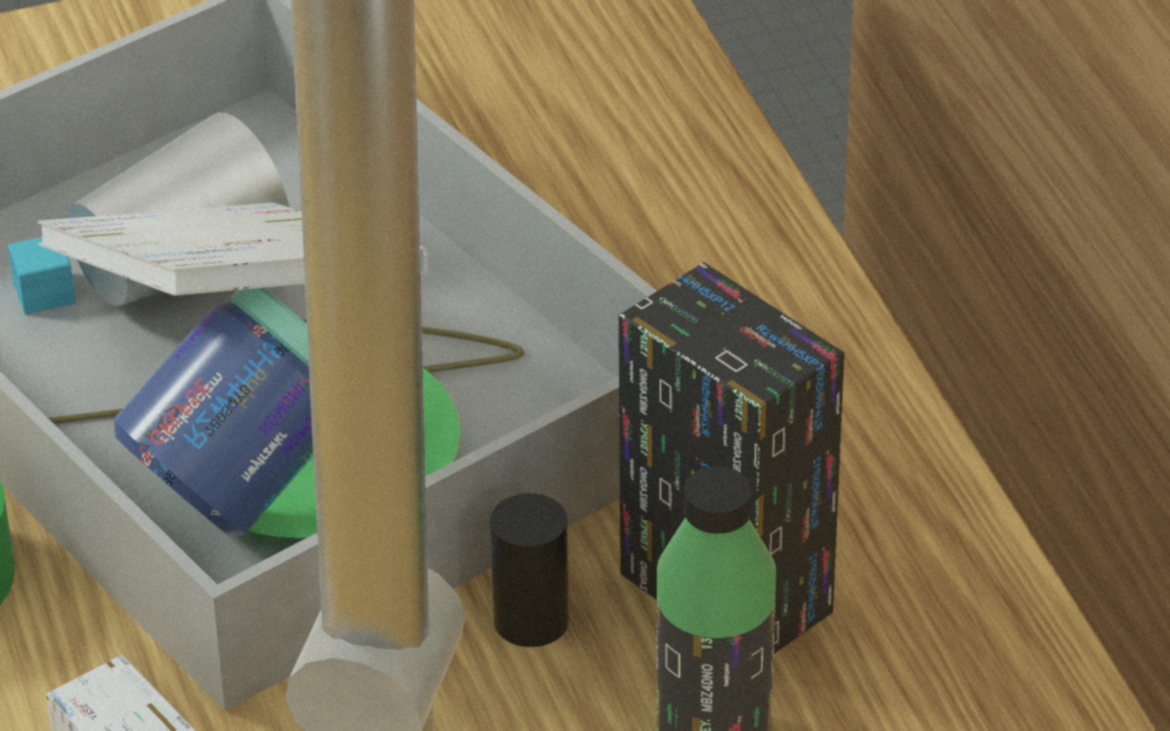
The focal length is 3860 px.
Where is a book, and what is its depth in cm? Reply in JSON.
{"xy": [191, 247], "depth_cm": 187.9}
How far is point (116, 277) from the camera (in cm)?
201.9
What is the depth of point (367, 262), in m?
1.511
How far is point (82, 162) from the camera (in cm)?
214.5
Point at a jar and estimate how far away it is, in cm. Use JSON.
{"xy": [228, 411], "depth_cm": 183.8}
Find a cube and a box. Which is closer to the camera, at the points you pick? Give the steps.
Cube: pixel (40, 276), depth ≈ 204.3 cm
Box: pixel (736, 415), depth ≈ 176.0 cm
Compare the depths: 176.0 < 204.3
Closer to the camera: box
